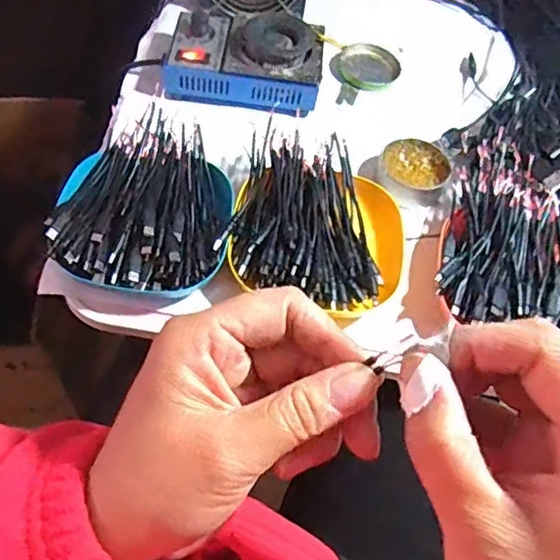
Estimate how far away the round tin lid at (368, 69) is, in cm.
64.2
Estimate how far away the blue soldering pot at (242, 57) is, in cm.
59.1
